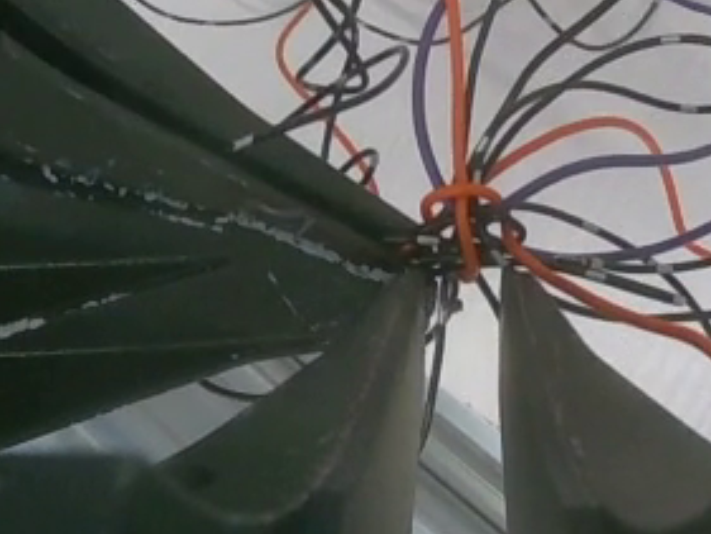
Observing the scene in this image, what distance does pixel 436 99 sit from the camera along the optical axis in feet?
0.943

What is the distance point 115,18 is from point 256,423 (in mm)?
64

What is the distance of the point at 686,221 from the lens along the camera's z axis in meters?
0.251

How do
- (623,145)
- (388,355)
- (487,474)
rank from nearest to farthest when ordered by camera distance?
(388,355) → (623,145) → (487,474)

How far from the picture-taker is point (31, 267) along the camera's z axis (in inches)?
5.38

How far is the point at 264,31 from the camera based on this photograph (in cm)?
31.7

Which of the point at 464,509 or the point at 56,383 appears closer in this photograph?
the point at 56,383

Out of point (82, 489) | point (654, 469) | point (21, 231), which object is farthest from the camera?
point (21, 231)

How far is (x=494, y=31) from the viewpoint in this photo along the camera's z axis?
0.274 metres

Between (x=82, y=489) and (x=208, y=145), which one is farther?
(x=208, y=145)

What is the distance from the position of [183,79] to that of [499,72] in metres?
0.156

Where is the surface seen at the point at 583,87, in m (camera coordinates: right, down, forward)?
(0.062, -0.049, 0.261)

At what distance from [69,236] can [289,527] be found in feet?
0.321

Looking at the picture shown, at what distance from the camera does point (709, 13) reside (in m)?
0.240

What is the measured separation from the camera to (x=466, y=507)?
0.301m

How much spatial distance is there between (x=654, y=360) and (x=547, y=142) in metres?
0.066

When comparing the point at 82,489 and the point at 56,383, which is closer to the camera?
the point at 82,489

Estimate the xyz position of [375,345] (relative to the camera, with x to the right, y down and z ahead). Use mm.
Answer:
(3, 9, 112)

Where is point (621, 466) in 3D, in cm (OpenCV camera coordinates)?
(2.1, 1.6, 7.7)

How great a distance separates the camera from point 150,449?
1.201 ft

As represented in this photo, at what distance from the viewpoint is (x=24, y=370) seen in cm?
15.1

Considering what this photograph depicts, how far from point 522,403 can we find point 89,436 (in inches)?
12.26

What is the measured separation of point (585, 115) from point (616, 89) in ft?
0.036
